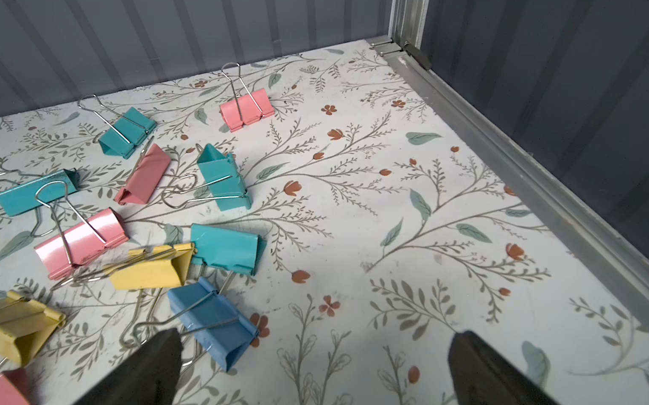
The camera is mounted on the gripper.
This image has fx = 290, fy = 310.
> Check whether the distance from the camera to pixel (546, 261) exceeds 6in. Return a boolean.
true
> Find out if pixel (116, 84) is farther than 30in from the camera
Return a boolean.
false
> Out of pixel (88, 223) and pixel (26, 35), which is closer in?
pixel (88, 223)
